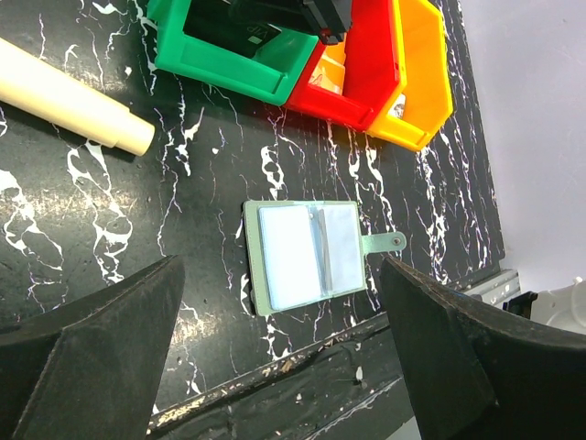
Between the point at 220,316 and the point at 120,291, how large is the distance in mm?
207

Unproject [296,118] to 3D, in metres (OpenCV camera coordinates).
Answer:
(0.011, -0.112, 0.386)

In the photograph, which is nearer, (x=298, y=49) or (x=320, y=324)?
(x=298, y=49)

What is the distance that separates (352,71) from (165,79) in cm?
22.5

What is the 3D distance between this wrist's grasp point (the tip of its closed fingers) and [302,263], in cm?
20.6

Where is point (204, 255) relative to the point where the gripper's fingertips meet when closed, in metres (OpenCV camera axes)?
(-0.066, 0.009, 0.148)

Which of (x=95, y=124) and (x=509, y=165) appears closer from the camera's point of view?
(x=95, y=124)

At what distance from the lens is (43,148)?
23.3cm

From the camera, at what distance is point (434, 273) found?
53.1 cm

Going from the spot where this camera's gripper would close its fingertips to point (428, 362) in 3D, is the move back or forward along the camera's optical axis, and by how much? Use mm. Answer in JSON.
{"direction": "back", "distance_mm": 47}

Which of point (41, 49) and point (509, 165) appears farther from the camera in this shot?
point (509, 165)

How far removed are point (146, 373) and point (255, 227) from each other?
0.729 ft

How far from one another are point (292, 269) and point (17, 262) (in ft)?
0.700

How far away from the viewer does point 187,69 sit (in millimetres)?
273

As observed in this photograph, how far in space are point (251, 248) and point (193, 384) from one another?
11.9 cm

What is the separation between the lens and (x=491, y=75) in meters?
0.722

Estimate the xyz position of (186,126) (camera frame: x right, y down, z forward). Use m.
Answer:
(-0.084, -0.081, 0.301)

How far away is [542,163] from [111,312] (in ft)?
2.611

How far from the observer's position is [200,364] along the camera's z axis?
0.930ft

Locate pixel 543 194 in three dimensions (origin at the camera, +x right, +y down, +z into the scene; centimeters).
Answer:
(48.9, -5.4, 67.3)

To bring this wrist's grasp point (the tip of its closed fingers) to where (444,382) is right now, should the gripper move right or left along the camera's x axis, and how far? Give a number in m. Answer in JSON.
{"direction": "right", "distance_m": 0.043}

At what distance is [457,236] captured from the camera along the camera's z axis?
59.1 centimetres

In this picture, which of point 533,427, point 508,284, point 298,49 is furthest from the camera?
point 508,284

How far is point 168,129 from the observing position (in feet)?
0.952

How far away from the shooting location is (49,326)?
7.5cm

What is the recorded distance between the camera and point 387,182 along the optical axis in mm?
480

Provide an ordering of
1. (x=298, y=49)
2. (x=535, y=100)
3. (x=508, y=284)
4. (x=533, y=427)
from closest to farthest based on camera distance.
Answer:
(x=533, y=427), (x=298, y=49), (x=535, y=100), (x=508, y=284)
